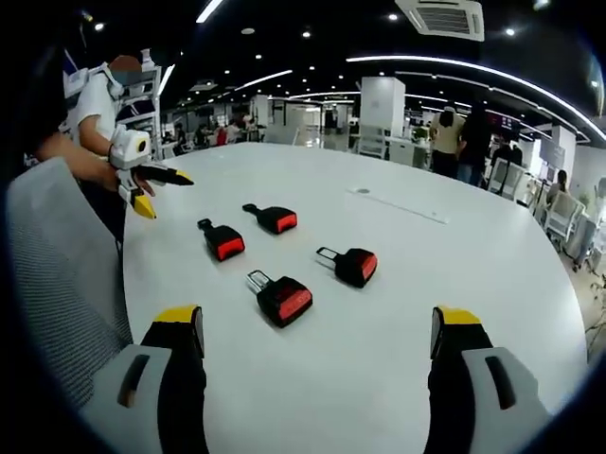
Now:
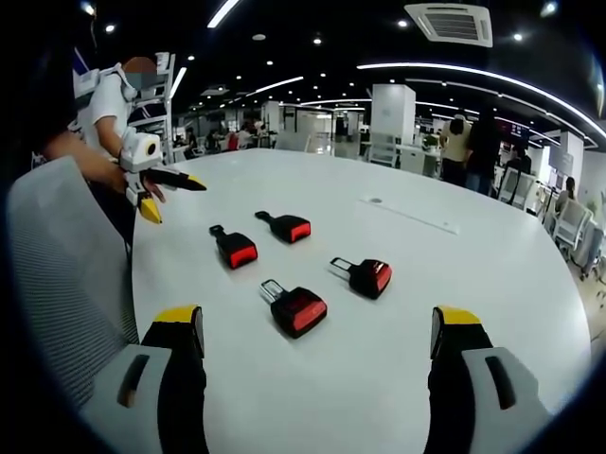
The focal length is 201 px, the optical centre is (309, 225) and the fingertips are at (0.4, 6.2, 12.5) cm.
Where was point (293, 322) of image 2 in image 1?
[279, 311]
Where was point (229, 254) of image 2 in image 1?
[217, 247]
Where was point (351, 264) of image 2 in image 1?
[337, 253]
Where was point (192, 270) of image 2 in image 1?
[181, 263]
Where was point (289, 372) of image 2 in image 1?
[276, 362]
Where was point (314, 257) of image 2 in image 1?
[300, 247]
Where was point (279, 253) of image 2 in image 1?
[266, 244]
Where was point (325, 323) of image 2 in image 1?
[311, 312]
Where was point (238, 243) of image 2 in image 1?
[225, 236]
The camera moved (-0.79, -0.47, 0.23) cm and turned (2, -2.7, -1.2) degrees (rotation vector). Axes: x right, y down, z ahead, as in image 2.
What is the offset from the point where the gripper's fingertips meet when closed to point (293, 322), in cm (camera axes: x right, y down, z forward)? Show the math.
Match in image 1: (279, 311)
Lens distortion: small
With the camera's turn undone = (279, 311) rotated by (-2, 2.7, 1.2) degrees = (286, 318)
Parallax in x = 286 - 293 = -7 px, too small to triangulate
Depth ≈ 19.1 cm
Right of the camera ≈ -1.7 cm
Down from the camera ≈ 10.1 cm
Offset = (right, down, depth) - fingertips = (-1.7, 10.1, 19.1) - (0.4, 6.2, 12.5) = (-2.1, 3.9, 6.6) cm
Between the fingers? no
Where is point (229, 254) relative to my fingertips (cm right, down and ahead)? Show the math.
Match in image 1: (217, 247)
Lens distortion: small
With the camera's turn undone = (217, 247) rotated by (-2, 2.7, 1.2) degrees = (227, 252)
Parallax in x = 227 - 229 = -2 px, too small to triangulate
Depth ≈ 28.5 cm
Right of the camera ≈ -12.1 cm
Down from the camera ≈ 4.5 cm
Offset = (right, down, depth) - fingertips = (-12.1, 4.5, 28.5) - (0.4, 6.2, 12.5) = (-12.5, -1.7, 16.0) cm
Between the fingers? no
